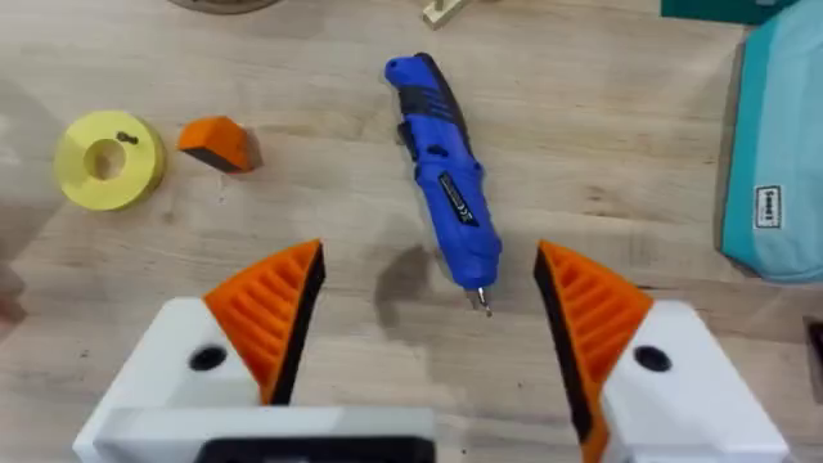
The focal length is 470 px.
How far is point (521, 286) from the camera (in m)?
0.405
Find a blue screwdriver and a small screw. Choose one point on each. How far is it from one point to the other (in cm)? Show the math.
Blue screwdriver: at (432, 130), depth ≈ 38.1 cm
Small screw: at (124, 136), depth ≈ 39.6 cm
Difference across the image ≈ 26.0 cm
Depth difference = 39.6 - 38.1 = 1.5 cm
Total distance = sqrt(difference across the image^2 + depth difference^2) = sqrt(26.0^2 + 1.5^2) = 26.0 cm
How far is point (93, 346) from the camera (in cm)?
40.7
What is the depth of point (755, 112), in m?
0.389
